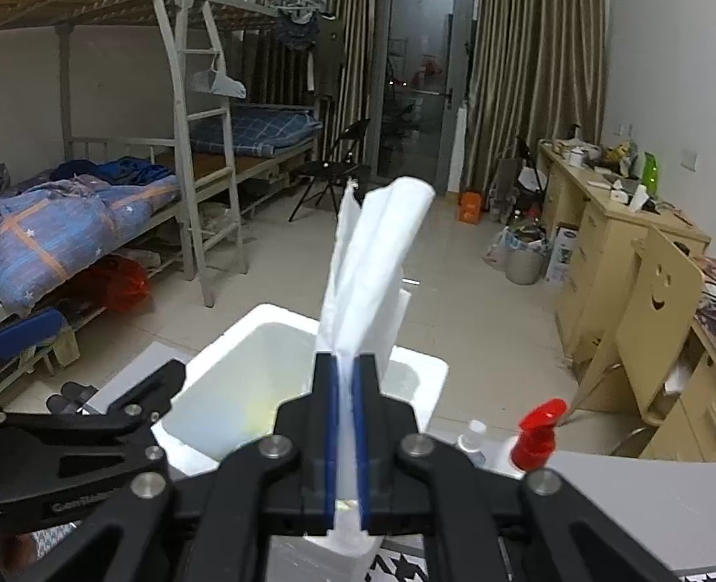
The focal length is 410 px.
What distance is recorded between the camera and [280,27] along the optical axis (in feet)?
7.734

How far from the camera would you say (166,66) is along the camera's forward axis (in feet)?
8.478

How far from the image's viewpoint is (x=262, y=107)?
3.414 metres

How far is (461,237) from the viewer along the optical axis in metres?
2.957

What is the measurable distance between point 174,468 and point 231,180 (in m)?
1.998

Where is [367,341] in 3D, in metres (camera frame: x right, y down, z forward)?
(0.003, 0.016, 0.130)

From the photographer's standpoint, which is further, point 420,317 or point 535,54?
point 535,54

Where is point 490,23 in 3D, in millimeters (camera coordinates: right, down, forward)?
(1155, -2236, 2825)

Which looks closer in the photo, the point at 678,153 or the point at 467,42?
the point at 678,153

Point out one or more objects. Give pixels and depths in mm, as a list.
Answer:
- white towel [373, 259]: 148 mm
- red-topped spray bottle [538, 433]: 239 mm
- white foam box [222, 373]: 306 mm

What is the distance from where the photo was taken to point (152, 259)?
1996 mm

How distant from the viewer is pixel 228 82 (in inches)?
66.60

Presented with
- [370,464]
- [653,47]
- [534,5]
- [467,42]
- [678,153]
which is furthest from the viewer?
[467,42]

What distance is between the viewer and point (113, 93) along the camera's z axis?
7.155 feet

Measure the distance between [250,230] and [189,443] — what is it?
259.5cm

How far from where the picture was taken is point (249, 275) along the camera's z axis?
7.312 ft

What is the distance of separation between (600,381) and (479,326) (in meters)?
0.795

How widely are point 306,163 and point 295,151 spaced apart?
159 millimetres
